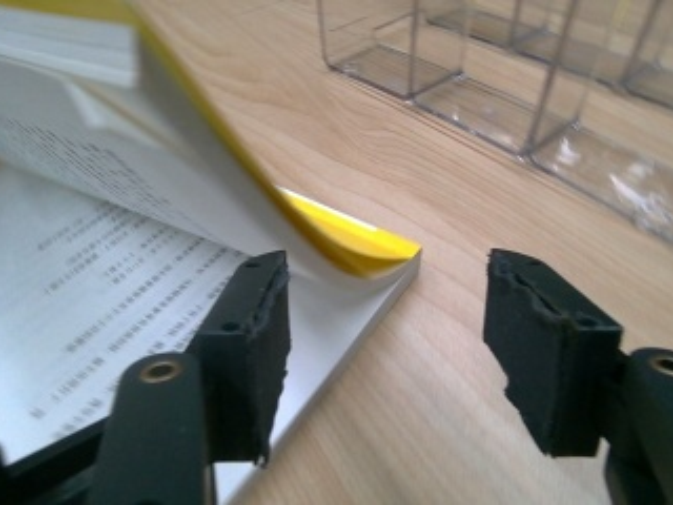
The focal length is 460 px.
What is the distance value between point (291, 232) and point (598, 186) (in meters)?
0.160

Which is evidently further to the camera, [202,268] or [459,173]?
[459,173]

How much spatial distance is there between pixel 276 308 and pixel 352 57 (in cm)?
27.7

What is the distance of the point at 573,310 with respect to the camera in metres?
0.073

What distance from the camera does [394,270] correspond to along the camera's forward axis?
0.180 meters

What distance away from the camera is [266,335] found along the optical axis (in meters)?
0.077

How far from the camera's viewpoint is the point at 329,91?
0.294 m

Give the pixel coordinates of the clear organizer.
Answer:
(579,104)

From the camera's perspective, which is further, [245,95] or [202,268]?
[245,95]

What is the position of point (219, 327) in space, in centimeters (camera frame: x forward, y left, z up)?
(7.2, 1.8, -1.2)

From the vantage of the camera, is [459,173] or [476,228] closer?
[476,228]

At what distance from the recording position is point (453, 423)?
0.147m

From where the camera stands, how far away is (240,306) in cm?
7.8

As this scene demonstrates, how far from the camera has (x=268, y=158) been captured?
25.1 cm

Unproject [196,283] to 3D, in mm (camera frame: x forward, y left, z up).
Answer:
(195, 59, -13)

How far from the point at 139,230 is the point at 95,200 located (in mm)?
39

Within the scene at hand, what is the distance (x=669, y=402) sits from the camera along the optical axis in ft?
0.185

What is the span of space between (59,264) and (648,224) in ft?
0.863
